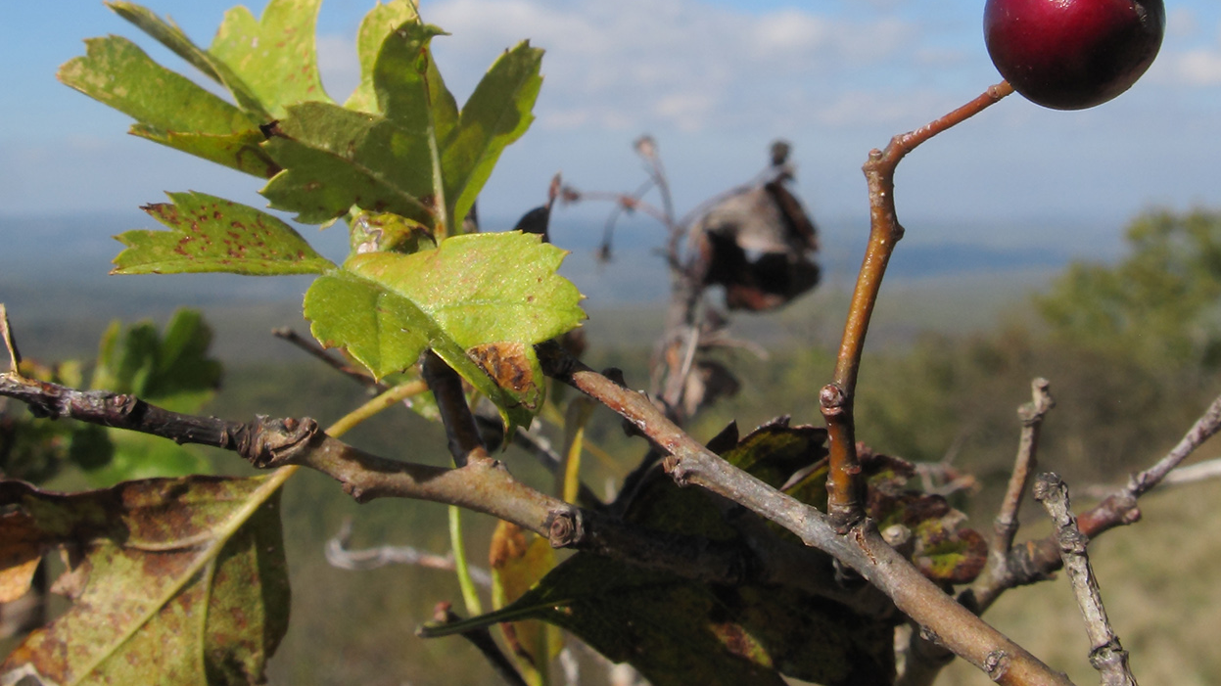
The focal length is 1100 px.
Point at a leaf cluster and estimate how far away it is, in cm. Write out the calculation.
Position in the image: (353, 182)
Opposite edges: (112, 6), (564, 330)
Size in the image = sqrt((564 - 112)**2 + (330 - 6)**2) = 556 px
Actual size ~ 3.8 cm
Depth = focal length * actual size / size in the image = 1100 * 3.8 / 556 = 7.5 cm
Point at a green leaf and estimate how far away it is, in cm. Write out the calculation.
Position in the image: (452, 312)
Opposite edges: (305, 304), (582, 318)
Size in the image = sqrt((582 - 305)**2 + (318 - 304)**2) = 277 px
Actual size ~ 1.7 cm
Depth = focal length * actual size / size in the image = 1100 * 1.7 / 277 = 6.8 cm
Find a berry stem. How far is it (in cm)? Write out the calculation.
Position in the image: (866, 307)
Opposite edges: (828, 517), (922, 126)
Size in the image = sqrt((922 - 828)**2 + (517 - 126)**2) = 402 px
Actual size ~ 2.1 cm
Depth = focal length * actual size / size in the image = 1100 * 2.1 / 402 = 5.7 cm
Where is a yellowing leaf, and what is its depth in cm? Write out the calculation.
Position in the image: (215, 241)
Opposite edges: (119, 236), (331, 263)
Size in the image = sqrt((331 - 119)**2 + (263 - 236)**2) = 214 px
Actual size ~ 1.3 cm
Depth = focal length * actual size / size in the image = 1100 * 1.3 / 214 = 6.7 cm
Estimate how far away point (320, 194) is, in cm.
7.6
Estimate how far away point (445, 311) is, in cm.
6.7
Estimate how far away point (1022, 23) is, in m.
0.06
